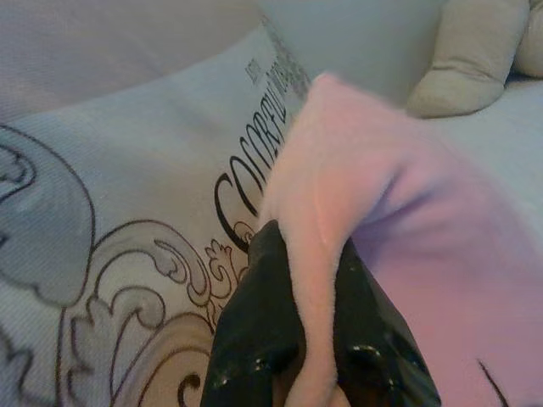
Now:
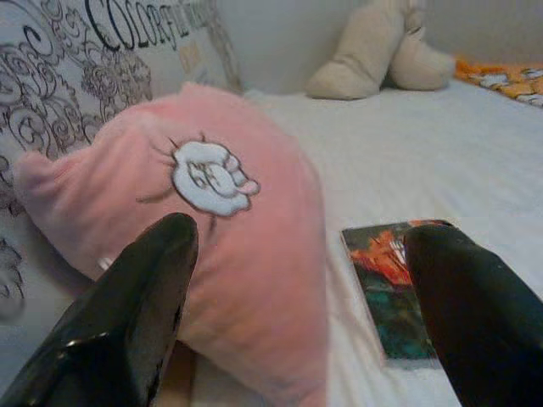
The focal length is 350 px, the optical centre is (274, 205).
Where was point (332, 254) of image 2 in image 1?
out of view
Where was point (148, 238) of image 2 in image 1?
on the gripper
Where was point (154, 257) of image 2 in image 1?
on the gripper
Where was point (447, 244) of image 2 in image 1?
on the gripper
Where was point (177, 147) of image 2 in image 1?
out of view
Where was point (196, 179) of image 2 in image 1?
out of view
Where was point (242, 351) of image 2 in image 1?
out of view
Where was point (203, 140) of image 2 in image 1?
out of view
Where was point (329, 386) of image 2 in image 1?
out of view
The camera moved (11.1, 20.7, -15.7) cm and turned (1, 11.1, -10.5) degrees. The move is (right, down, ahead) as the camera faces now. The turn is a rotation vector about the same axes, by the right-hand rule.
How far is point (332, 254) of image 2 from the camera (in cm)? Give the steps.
Match in image 1: out of view, so can't triangulate
Depth ≈ 44.6 cm
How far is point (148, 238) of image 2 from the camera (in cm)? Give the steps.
Match in image 1: it moves with the camera, so can't triangulate
Depth ≈ 8.4 cm
